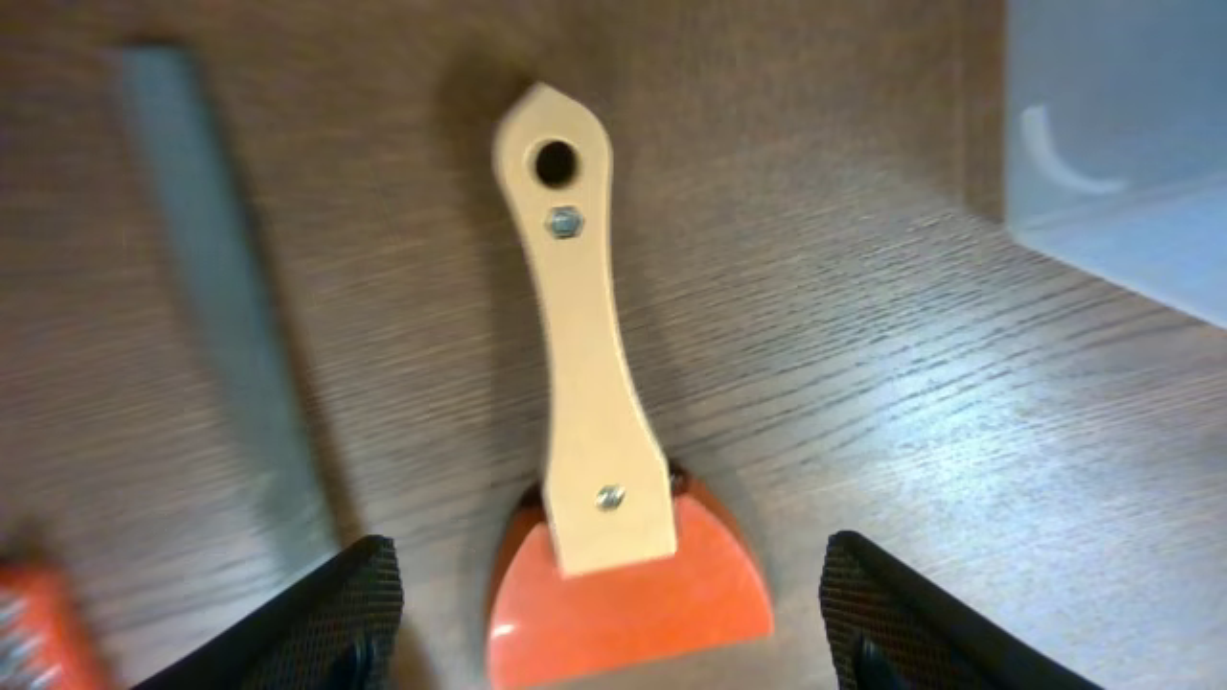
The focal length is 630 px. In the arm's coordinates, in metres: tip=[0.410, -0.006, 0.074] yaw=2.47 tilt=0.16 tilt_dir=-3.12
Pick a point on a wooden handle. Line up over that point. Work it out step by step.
Wooden handle: at (606, 468)
Spot straight below the gripper: (579, 388)
Error right in the image ≈ 0.007 m
Error up in the image ≈ -0.023 m
Image right, in the arm's axes = (cos(yaw), sin(yaw)) = (cos(2.47), sin(2.47)) = (-0.783, 0.622)
Image up, in the arm's axes = (-sin(yaw), cos(yaw)) = (-0.622, -0.783)
Move = error right · image right + error up · image up = 0.007 · (-0.783, 0.622) + (-0.023) · (-0.622, -0.783) = (0.009, 0.022) m
New position = tip + move = (0.410, -0.006) + (0.009, 0.022) = (0.419, 0.016) m
Distance to move = √(0.009² + 0.022²) = 0.024 m
Lined up before moving (within 0.02 m)? 0.024 ≥ 0.02, so no
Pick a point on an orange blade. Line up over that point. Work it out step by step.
Orange blade: at (666, 606)
Spot straight below the gripper: (579, 388)
Error right in the image ≈ 0.027 m
Error up in the image ≈ -0.078 m
Image right, in the arm's axes = (cos(yaw), sin(yaw)) = (cos(2.47), sin(2.47)) = (-0.783, 0.622)
Image up, in the arm's axes = (-sin(yaw), cos(yaw)) = (-0.622, -0.783)
Move = error right · image right + error up · image up = 0.027 · (-0.783, 0.622) + (-0.078) · (-0.622, -0.783) = (0.027, 0.078) m
New position = tip + move = (0.410, -0.006) + (0.027, 0.078) = (0.437, 0.072) m
Distance to move = √(0.027² + 0.078²) = 0.083 m
Lined up before moving (within 0.02 m)? 0.083 ≥ 0.02, so no
